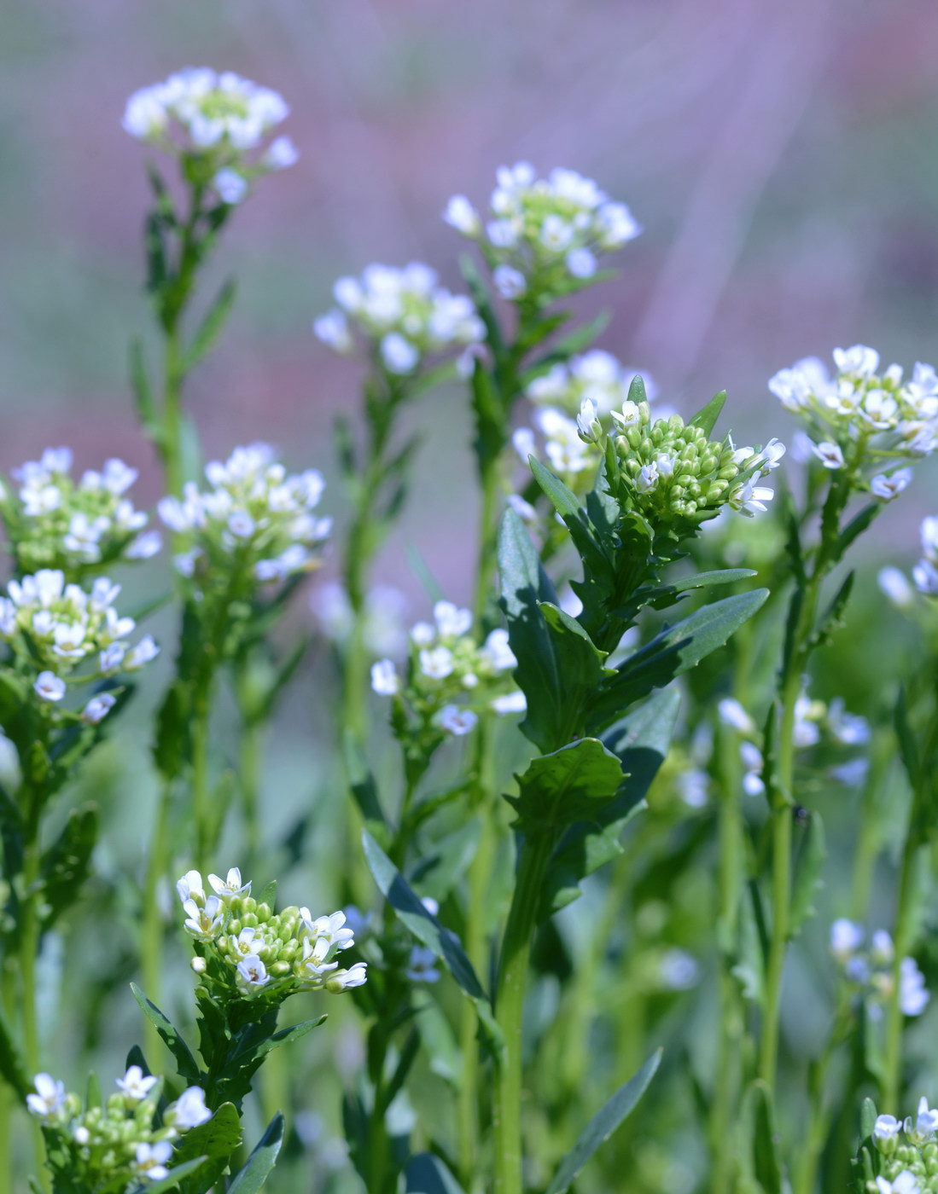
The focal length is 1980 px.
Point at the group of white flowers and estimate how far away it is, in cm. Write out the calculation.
Location: (541, 228)
Edges: (448, 223), (639, 228)
Span in pixels = √((639 − 448)² + (228 − 223)²) = 191 px
Real span ≈ 2.9 cm
Distance = focal length × real span ÷ span in pixels = 1980 × 2.9 ÷ 191 = 30.1 cm
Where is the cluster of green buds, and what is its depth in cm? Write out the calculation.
Location: (675, 466)
Edges: (579, 430), (768, 499)
Span in pixels = √((768 − 579)² + (499 − 430)²) = 201 px
Real span ≈ 2.2 cm
Distance = focal length × real span ÷ span in pixels = 1980 × 2.2 ÷ 201 = 21.7 cm
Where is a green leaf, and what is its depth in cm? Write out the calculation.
Location: (529, 629)
Edges: (510, 510), (549, 749)
Span in pixels = √((549 − 510)² + (749 − 510)²) = 242 px
Real span ≈ 2.8 cm
Distance = focal length × real span ÷ span in pixels = 1980 × 2.8 ÷ 242 = 22.9 cm
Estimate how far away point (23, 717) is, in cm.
24.8
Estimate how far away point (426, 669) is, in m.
0.253
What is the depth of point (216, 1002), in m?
0.209
